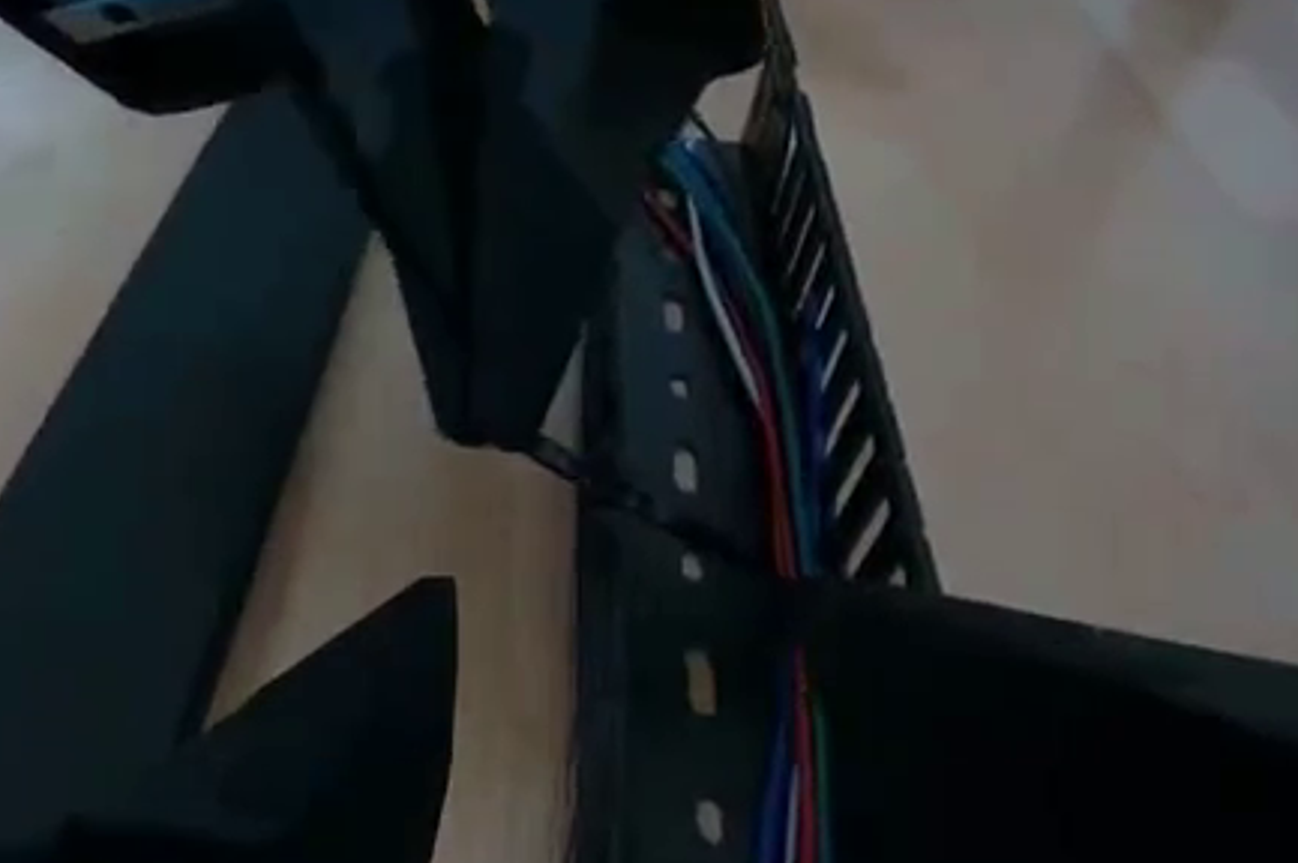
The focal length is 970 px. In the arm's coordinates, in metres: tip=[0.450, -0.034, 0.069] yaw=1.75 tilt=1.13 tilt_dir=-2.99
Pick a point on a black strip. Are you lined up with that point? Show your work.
Black strip: pixel (52, 684)
Spot straight below the gripper: (600, 828)
Gap right in the picture ≈ -0.091 m
Gap up in the picture ≈ 0.021 m
Picture right, in the arm's axes = (cos(yaw), sin(yaw)) = (cos(1.75), sin(1.75)) = (-0.178, 0.984)
Picture up, in the arm's axes = (-sin(yaw), cos(yaw)) = (-0.984, -0.178)
Move = gap right × picture right + gap up × picture up = -0.091 × (-0.178, 0.984) + 0.021 × (-0.984, -0.178) = (-0.004, -0.093) m
Goal = tip + move = (0.450, -0.034) + (-0.004, -0.093) = (0.446, -0.127) m
Distance to move = √((-0.004)² + (-0.093)²) = 0.093 m
Lined up (within 0.02 m)? 0.093 ≥ 0.02, so no
